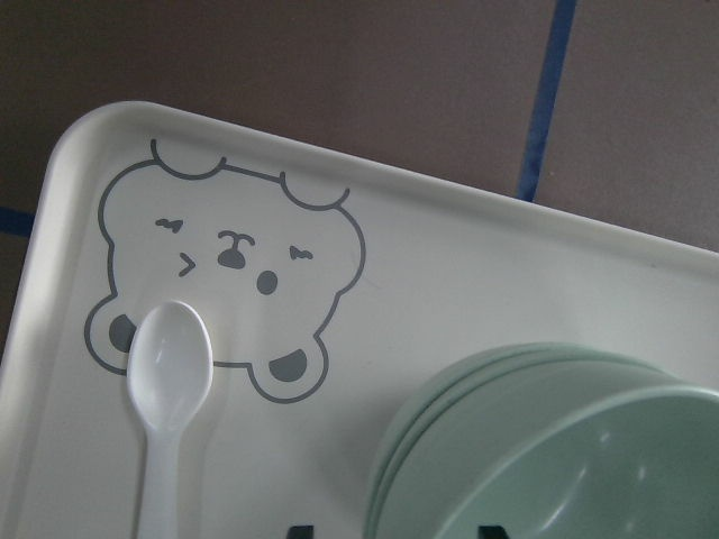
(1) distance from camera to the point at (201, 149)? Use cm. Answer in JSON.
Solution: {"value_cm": 22.1}
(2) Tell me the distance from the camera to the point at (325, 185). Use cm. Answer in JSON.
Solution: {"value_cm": 23.0}
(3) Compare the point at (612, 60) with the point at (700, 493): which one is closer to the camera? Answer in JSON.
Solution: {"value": "point at (700, 493)"}
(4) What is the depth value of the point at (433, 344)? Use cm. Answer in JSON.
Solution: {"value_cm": 23.9}
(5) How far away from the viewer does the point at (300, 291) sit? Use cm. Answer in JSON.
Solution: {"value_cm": 22.9}
